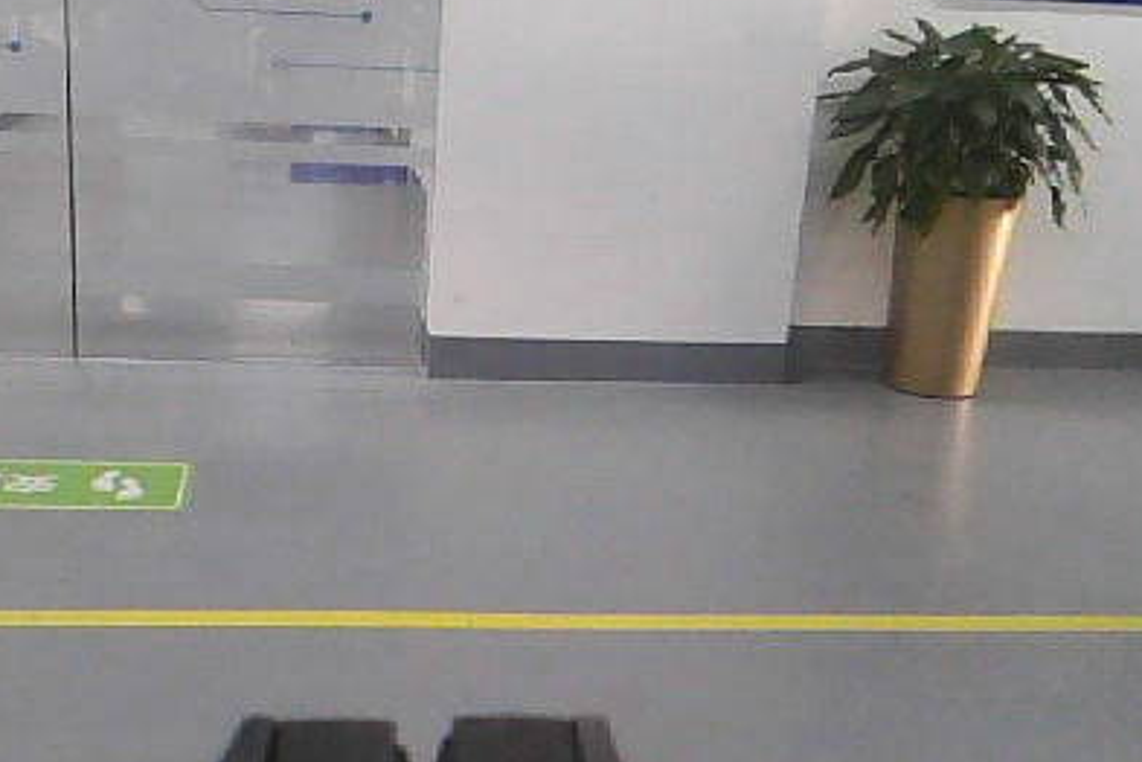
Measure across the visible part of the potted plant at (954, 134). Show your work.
True span: about 75.9 cm
Endpoints: (889, 323), (991, 29)
Span in pixels = sqrt((991 - 889)^2 + (323 - 29)^2) = 311 px
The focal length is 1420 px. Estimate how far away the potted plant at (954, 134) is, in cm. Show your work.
Distance = focal length * true span / span in pixels = 1420 * 75.9 / 311 = 346.6 cm
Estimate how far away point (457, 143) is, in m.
3.457
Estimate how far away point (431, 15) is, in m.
3.400
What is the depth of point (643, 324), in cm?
360.5
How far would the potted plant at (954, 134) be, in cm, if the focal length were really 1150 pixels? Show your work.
Distance = focal length * true span / span in pixels = 1150 * 75.9 / 311 = 280.7 cm
